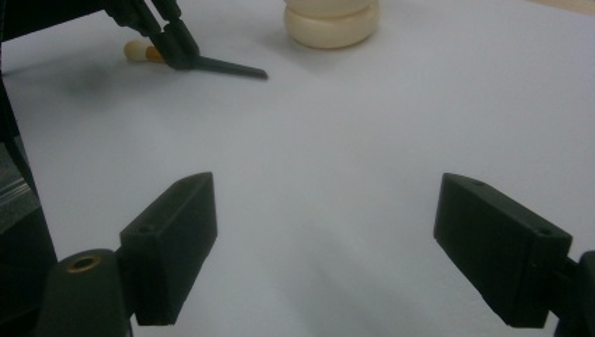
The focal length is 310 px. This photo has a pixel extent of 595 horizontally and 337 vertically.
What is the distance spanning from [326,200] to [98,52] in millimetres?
341

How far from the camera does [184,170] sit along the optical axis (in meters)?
0.23

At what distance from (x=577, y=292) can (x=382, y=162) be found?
0.16 m

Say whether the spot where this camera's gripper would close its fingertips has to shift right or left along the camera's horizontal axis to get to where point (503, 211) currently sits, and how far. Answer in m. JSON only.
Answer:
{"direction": "right", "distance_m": 0.041}

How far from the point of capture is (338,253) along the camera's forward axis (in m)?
0.18

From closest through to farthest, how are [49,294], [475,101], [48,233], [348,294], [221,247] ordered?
[49,294] < [348,294] < [221,247] < [48,233] < [475,101]

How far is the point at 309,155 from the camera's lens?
0.23m

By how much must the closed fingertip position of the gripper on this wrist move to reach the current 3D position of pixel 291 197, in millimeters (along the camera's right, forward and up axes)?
(-13, 92, -13)

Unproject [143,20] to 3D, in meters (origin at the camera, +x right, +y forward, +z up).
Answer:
(-0.139, 0.275, 0.134)

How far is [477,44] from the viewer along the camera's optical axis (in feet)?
0.98

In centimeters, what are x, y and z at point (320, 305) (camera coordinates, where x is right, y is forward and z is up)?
(1.2, 15.9, -7.1)

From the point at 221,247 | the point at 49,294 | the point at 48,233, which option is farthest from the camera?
the point at 48,233

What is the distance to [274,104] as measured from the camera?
0.27 metres

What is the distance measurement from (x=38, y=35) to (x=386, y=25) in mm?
449

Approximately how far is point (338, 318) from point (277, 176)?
10.0 centimetres

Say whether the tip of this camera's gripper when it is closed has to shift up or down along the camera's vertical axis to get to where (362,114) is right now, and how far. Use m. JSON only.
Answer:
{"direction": "up", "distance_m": 0.051}

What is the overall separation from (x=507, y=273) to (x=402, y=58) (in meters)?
0.27

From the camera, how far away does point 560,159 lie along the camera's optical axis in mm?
202

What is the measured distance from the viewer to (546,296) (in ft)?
0.22

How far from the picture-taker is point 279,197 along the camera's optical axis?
20.5 cm

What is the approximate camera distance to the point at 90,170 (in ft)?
0.78

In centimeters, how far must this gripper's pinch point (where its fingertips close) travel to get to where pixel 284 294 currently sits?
8.2

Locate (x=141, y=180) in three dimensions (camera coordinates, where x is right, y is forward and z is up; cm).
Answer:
(-11.6, 22.6, -0.9)

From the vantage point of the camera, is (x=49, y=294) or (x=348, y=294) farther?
(x=348, y=294)

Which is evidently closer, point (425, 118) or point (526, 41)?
point (425, 118)

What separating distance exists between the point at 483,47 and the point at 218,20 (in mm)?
305
